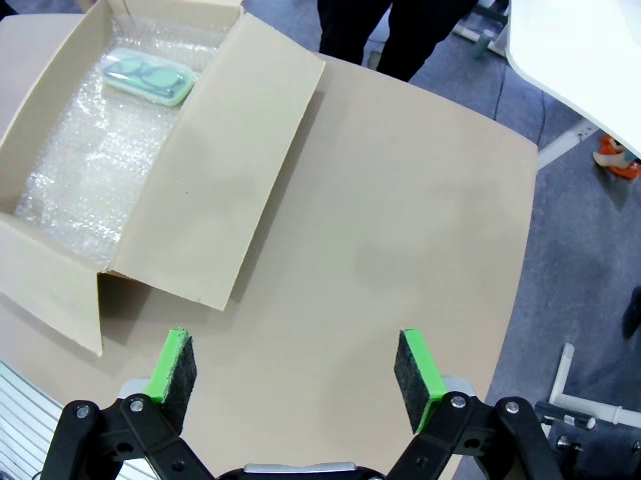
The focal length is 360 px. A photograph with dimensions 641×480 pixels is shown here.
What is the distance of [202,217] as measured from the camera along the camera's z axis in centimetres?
36.1

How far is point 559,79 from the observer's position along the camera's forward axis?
0.53 meters

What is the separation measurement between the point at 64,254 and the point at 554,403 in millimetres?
1672

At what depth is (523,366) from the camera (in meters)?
1.28

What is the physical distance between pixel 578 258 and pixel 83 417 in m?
1.82

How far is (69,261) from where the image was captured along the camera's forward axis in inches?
11.84

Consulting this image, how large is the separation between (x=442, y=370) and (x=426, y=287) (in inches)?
4.14

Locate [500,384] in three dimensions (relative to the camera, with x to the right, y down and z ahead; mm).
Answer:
(721, 554, 1264)

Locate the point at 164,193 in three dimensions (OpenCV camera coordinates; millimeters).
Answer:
(-157, -54, 339)

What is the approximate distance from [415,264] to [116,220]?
37.6 cm

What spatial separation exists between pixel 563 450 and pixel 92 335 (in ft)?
5.84

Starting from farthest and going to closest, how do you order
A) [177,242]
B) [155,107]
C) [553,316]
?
[553,316] → [155,107] → [177,242]

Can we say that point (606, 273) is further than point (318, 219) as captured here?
Yes

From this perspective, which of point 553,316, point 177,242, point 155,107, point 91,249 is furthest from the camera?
point 553,316

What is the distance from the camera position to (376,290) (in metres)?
0.42

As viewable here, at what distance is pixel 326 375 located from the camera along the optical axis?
1.317 ft

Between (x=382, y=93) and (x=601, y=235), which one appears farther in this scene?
(x=601, y=235)

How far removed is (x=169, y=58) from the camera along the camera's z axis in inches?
17.54

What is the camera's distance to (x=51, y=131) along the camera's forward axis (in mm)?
411

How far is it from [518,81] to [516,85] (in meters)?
0.04

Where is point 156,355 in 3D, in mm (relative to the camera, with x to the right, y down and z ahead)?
(-198, 131, 392)

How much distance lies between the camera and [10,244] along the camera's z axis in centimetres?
31.0
